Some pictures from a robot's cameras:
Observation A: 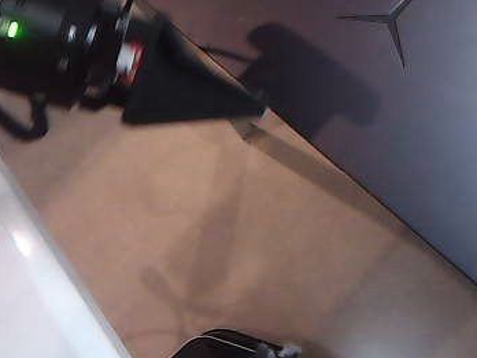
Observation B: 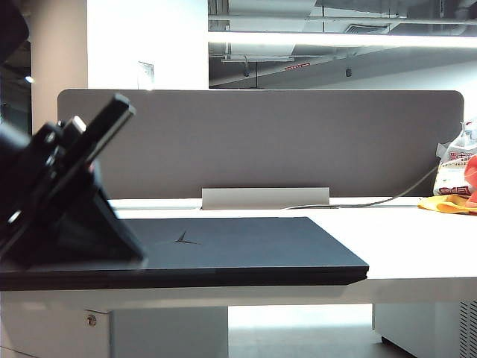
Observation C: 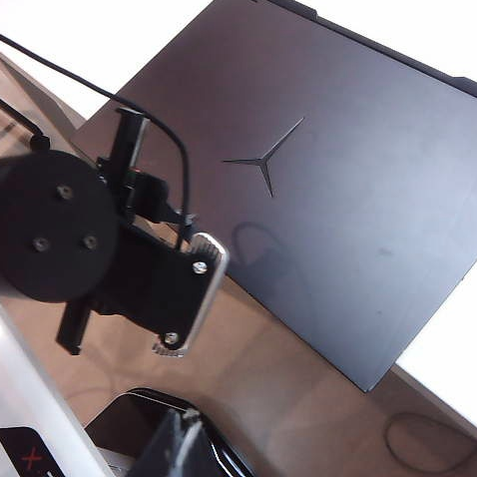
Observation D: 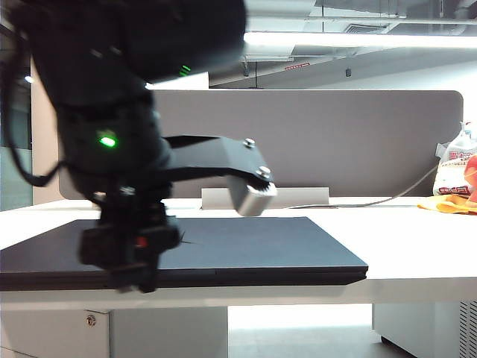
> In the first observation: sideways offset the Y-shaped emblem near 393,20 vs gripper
right by 1.6 inches
